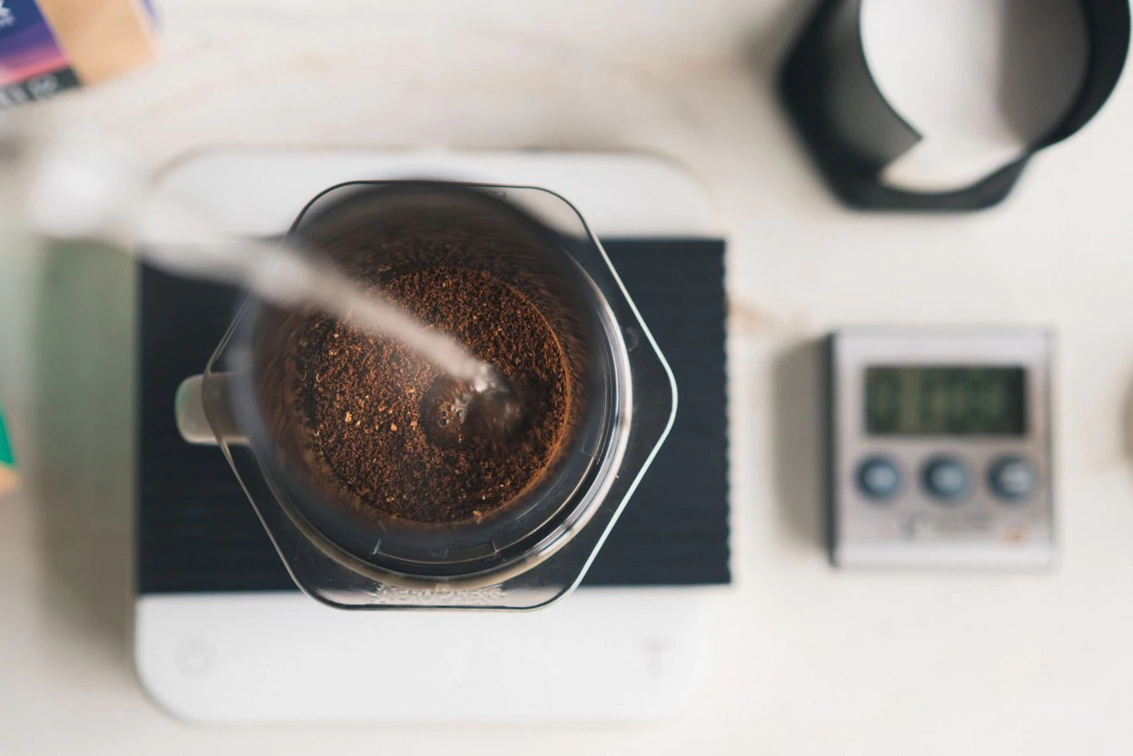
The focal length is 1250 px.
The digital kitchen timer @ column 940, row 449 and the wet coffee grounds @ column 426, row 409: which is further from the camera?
The digital kitchen timer
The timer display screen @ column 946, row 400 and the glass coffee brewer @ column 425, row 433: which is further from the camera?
The timer display screen
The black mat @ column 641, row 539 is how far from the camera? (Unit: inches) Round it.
13 inches
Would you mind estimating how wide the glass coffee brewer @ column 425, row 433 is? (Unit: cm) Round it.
11 centimetres
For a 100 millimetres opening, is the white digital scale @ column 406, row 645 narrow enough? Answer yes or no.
No
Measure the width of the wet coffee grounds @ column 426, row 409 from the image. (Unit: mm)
60 millimetres
